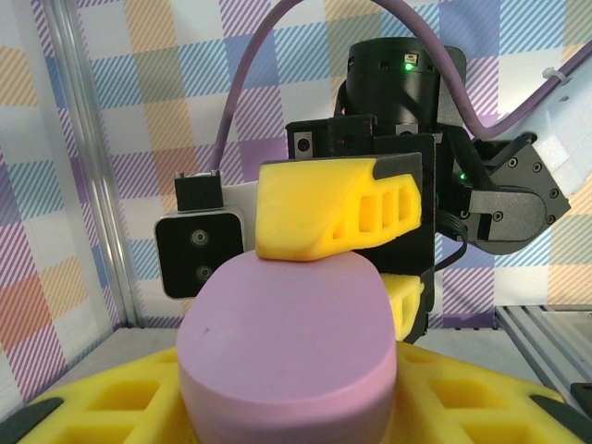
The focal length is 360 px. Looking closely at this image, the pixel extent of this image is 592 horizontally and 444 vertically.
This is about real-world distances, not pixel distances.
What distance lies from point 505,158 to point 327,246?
0.621ft

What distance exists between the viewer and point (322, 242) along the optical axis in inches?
3.32

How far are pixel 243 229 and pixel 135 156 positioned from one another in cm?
62.1

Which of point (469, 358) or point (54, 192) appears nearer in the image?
point (469, 358)

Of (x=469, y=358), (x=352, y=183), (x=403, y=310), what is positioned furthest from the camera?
(x=469, y=358)

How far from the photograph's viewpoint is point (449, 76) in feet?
0.693

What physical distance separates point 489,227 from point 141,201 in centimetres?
66.0

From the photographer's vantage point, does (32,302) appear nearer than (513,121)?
No

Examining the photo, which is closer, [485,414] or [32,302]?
[485,414]

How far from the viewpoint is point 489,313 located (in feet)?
2.173

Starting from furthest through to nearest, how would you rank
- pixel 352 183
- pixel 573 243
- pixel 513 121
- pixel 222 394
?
1. pixel 573 243
2. pixel 513 121
3. pixel 352 183
4. pixel 222 394

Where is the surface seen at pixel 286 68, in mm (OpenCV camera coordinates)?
(-8, -265, 621)

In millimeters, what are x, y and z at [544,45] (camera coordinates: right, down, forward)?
(386, -270, 547)

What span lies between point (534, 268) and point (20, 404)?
860mm

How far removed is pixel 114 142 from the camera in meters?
0.710

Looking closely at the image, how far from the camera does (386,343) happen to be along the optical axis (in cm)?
6.3

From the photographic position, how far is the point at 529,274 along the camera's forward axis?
633mm

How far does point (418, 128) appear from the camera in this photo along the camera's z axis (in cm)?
21.2

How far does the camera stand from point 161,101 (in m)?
0.673

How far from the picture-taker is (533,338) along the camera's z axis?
0.552 m

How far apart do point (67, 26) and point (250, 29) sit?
0.333m

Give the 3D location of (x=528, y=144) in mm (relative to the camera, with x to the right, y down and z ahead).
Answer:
(145, -48, 219)

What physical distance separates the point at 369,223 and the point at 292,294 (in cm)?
3.6
